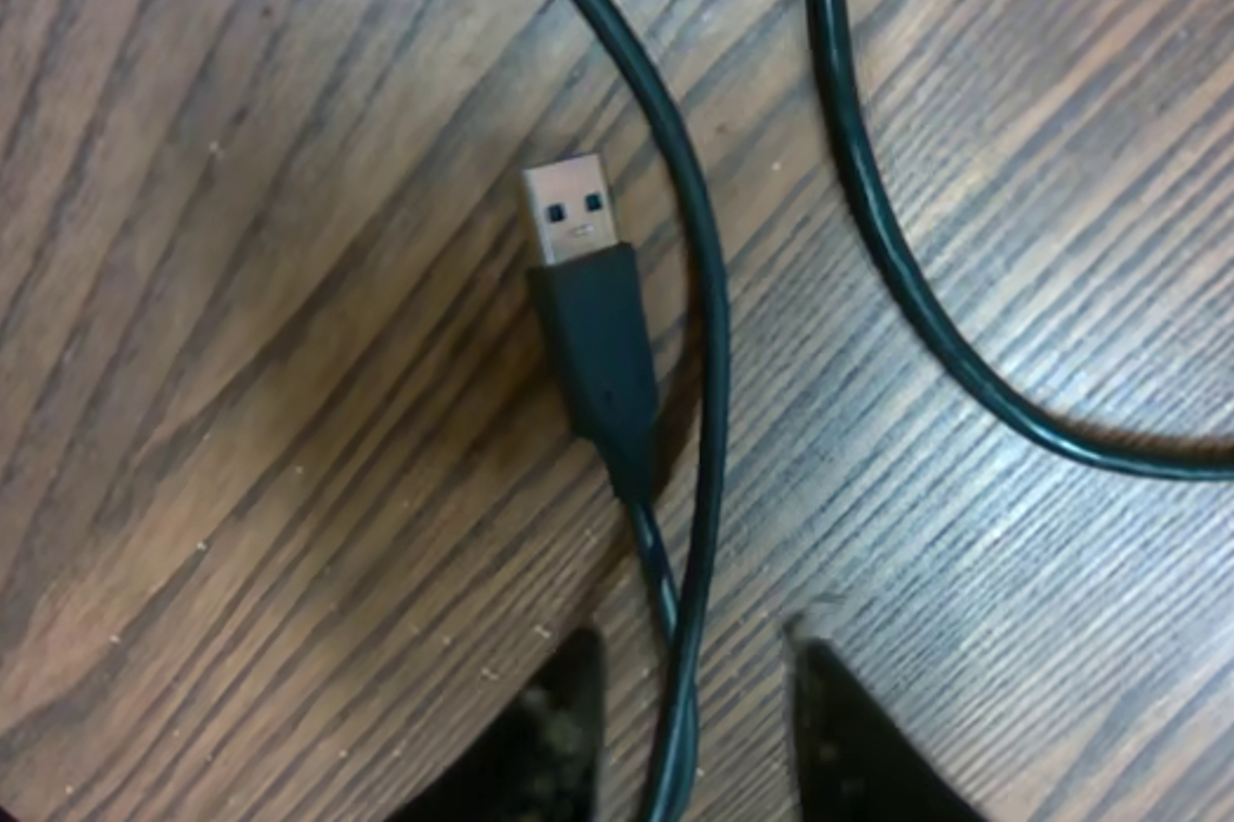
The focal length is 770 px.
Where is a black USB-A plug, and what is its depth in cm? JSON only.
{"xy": [582, 279], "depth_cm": 10.4}
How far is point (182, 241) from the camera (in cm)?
10.6
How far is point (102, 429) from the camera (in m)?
0.114
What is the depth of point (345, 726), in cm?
13.5
